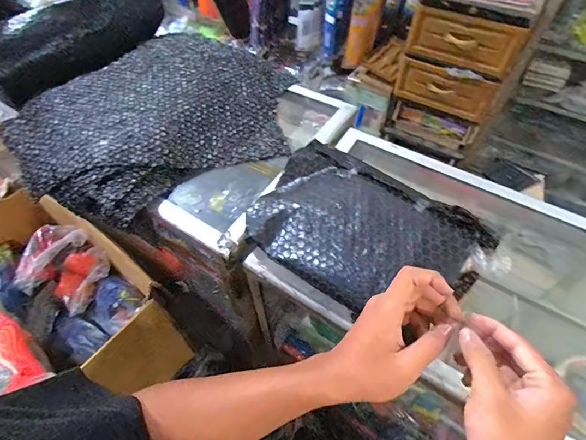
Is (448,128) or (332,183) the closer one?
(332,183)

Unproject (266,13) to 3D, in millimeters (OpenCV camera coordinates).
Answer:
(-160, -1240, 2048)

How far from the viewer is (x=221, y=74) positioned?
74.2 cm

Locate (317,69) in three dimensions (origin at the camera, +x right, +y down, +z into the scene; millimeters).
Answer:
(155, -953, 2179)

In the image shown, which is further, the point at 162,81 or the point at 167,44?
the point at 167,44

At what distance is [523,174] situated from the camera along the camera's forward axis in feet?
5.464

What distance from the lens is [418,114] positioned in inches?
68.74

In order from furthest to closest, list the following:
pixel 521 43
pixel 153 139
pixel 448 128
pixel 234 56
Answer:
pixel 448 128 → pixel 521 43 → pixel 234 56 → pixel 153 139

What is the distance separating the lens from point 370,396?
1.092ft

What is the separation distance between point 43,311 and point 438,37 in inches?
64.00

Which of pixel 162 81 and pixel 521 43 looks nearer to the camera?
pixel 162 81

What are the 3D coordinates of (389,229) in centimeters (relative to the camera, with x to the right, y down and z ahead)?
(12.7, 1.2, 46.6)

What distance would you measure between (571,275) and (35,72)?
2.055 meters

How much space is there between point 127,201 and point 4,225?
737 millimetres

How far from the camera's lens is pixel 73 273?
0.920 m

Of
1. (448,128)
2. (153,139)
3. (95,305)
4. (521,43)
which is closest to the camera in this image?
(153,139)

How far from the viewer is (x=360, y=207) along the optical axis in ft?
1.606

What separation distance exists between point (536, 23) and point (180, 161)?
1.403 m

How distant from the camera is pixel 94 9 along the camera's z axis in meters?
0.763

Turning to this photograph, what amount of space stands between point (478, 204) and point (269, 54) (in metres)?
1.618

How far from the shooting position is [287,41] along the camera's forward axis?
2.309 m

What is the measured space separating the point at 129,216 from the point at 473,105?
1.553 metres

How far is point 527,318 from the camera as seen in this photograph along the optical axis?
0.994 m
